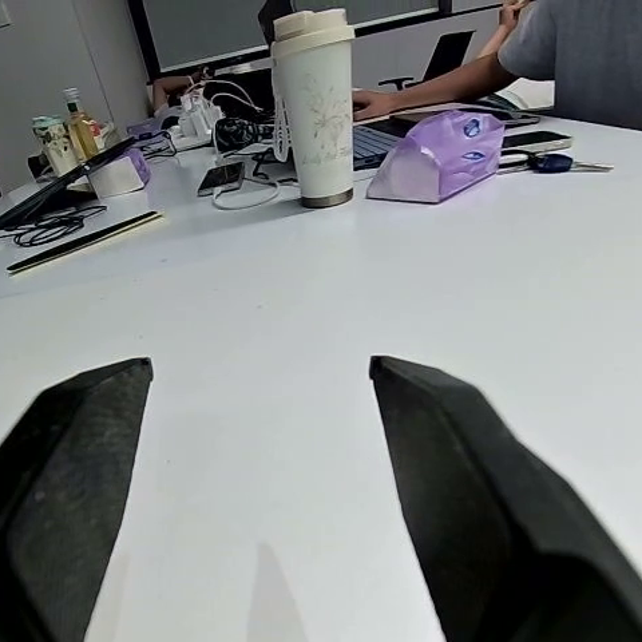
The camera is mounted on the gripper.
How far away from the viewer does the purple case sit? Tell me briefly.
40 cm from the camera.
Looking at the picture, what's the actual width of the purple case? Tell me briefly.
About 12 cm across.
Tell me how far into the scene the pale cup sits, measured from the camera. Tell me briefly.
Looks like 41 cm.
